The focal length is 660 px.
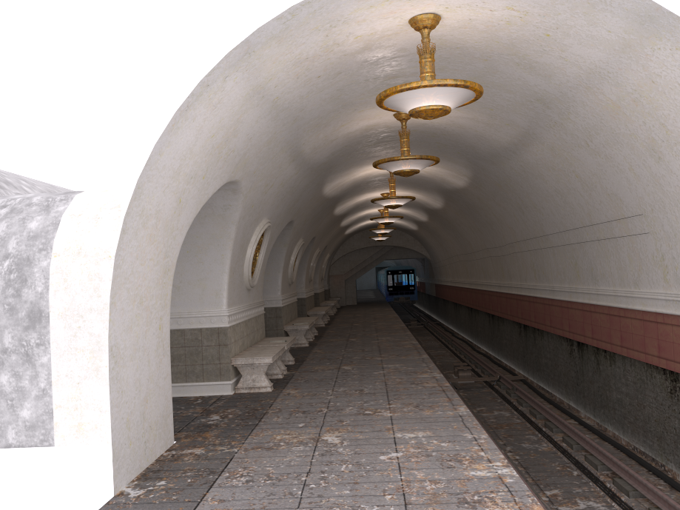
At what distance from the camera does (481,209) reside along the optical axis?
15991 mm

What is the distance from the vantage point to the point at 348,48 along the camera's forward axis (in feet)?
21.6

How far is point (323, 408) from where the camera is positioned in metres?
8.04

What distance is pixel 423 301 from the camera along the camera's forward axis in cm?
4351

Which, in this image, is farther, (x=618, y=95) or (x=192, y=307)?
(x=192, y=307)

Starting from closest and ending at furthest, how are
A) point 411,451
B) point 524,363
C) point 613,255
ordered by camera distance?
1. point 411,451
2. point 613,255
3. point 524,363

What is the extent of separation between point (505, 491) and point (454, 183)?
443 inches

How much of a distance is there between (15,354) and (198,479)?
9.05 ft

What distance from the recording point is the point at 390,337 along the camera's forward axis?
1652 cm

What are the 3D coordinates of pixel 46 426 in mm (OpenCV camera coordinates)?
(-3053, 1788, 6768)

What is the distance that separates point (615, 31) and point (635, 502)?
494 centimetres

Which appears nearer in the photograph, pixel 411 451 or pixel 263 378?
pixel 411 451

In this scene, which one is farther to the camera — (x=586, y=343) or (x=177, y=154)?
(x=586, y=343)

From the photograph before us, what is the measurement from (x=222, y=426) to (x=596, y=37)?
215 inches

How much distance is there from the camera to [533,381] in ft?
48.3

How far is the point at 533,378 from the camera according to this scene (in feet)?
49.0

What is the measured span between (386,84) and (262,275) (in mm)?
5362

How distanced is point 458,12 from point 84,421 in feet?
18.0

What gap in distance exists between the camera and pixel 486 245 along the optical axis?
715 inches

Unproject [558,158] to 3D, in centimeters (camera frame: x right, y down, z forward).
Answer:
(309, -136, 936)

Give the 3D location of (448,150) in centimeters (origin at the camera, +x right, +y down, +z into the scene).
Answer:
(204, -195, 1235)

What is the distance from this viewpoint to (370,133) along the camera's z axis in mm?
10914

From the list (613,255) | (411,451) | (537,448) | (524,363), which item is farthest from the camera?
(524,363)
